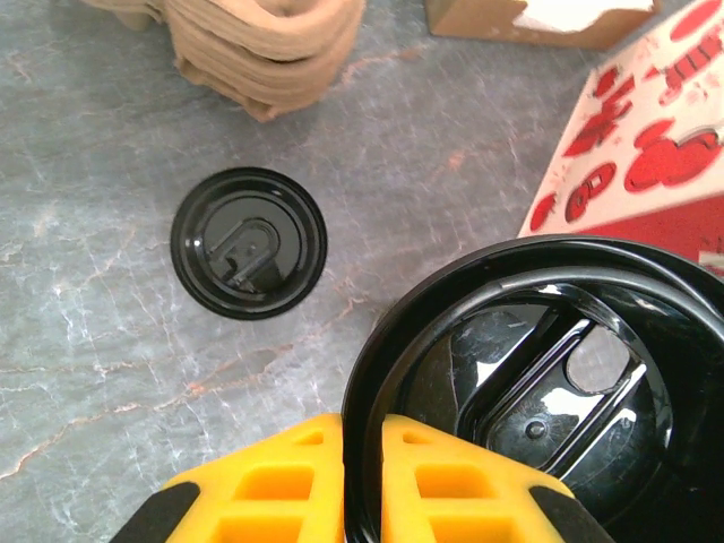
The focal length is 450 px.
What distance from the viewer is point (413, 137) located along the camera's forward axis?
369mm

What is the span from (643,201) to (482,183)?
135 mm

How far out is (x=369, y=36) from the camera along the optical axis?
369 millimetres

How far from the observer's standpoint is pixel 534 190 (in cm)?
39.9

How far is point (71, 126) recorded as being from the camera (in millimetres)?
293

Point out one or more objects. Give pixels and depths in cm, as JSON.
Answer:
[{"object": "black lid", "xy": [533, 386], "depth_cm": 10.6}]

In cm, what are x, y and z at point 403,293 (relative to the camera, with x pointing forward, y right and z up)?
(34.8, 3.7, -1.6)

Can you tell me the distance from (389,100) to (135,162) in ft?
0.662

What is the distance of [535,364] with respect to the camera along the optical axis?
10.6cm

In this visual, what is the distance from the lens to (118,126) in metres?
0.301

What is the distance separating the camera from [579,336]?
0.104 metres

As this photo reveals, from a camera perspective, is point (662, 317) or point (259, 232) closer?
point (662, 317)

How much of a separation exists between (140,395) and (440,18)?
368 millimetres

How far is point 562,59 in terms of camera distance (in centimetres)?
43.1

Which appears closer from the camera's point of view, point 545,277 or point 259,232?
point 545,277

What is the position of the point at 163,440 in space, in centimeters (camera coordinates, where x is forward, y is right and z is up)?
(28.6, -12.5, -10.9)

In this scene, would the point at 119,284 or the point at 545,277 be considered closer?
the point at 545,277

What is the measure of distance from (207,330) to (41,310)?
0.100m
